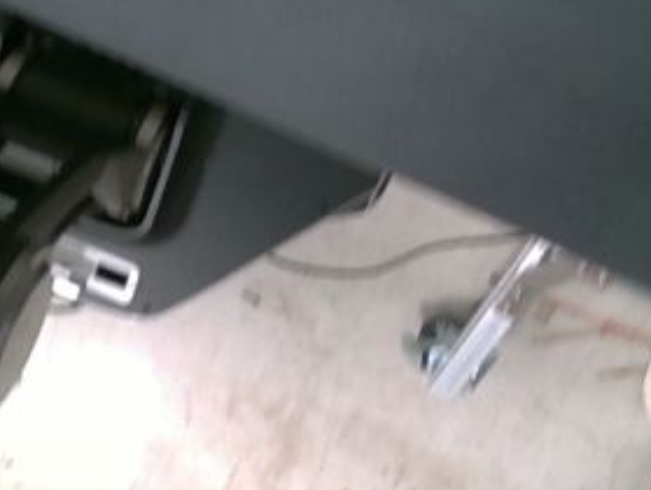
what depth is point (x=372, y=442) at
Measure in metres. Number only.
1.56
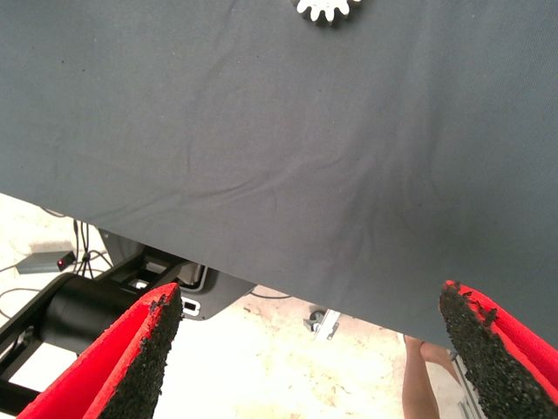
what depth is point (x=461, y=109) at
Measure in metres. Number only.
0.24
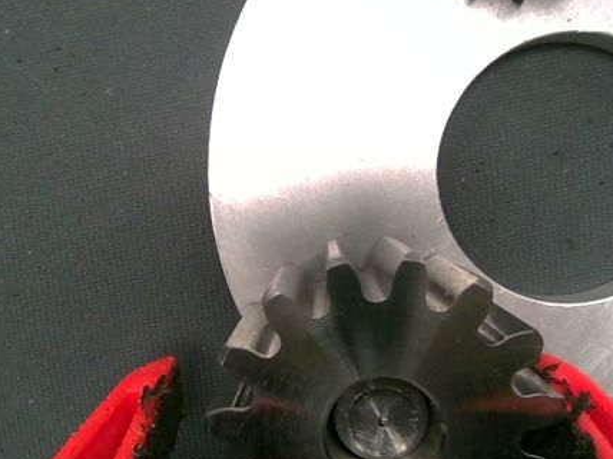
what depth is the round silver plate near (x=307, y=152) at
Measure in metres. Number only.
0.10
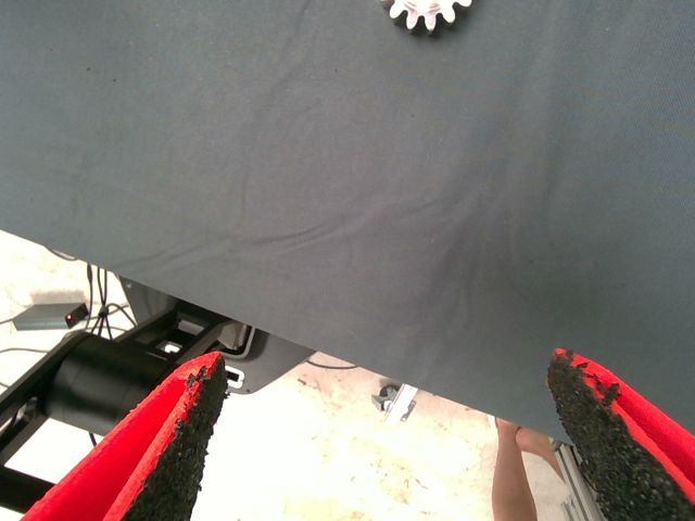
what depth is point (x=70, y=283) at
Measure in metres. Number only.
1.30
